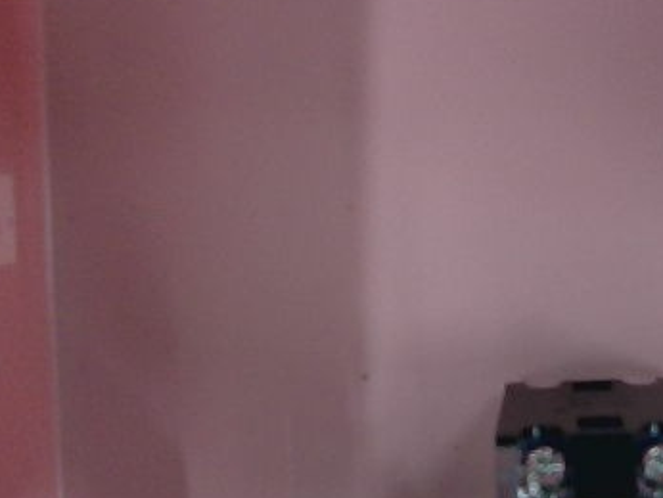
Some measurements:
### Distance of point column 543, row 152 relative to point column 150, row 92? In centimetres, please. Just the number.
6.8

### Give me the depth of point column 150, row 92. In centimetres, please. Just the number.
15.9

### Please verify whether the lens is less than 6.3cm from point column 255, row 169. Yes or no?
No.

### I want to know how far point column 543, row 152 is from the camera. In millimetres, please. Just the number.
145

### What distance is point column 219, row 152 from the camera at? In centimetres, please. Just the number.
15.8

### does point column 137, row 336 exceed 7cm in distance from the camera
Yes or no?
Yes.

